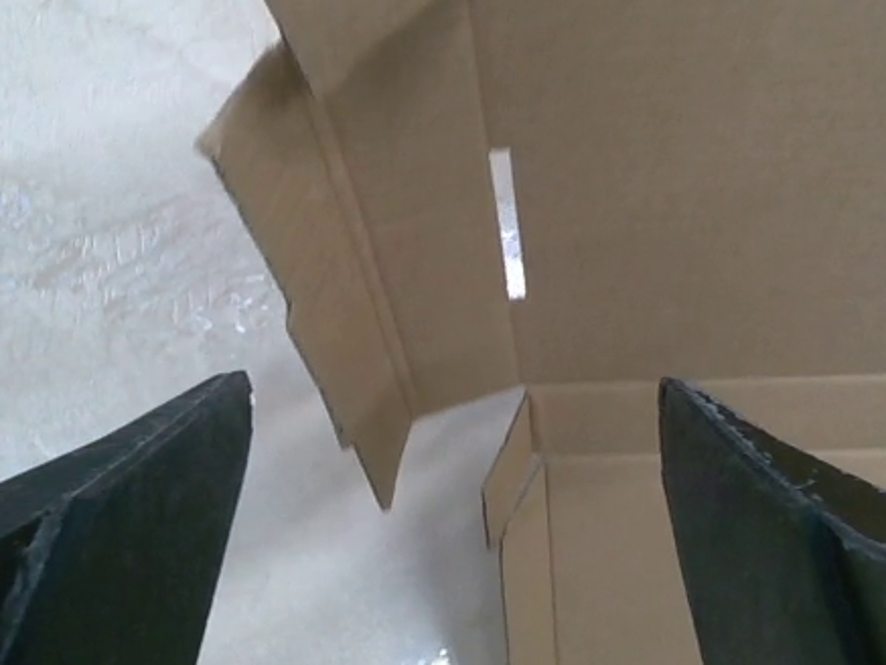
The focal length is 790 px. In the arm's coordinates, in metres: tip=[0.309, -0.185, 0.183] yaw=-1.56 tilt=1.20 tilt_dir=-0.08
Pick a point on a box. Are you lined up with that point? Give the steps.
Box: pixel (781, 39)
Going straight down, the gripper lands at: (398, 440)
Gap right in the picture ≈ 0.055 m
Gap up in the picture ≈ 0.064 m
Picture right, in the arm's axes = (cos(yaw), sin(yaw)) = (cos(-1.56), sin(-1.56)) = (0.011, -1.000)
Picture up, in the arm's axes = (-sin(yaw), cos(yaw)) = (1.000, 0.011)
Move = gap right × picture right + gap up × picture up = 0.055 × (0.011, -1.000) + 0.064 × (1.000, 0.011) = (0.065, -0.054) m
Goal = tip + move = (0.309, -0.185) + (0.065, -0.054) = (0.374, -0.239) m
Distance to move = √(0.065² + (-0.054)²) = 0.085 m
Lined up (within 0.02 m)? 0.085 ≥ 0.02, so no
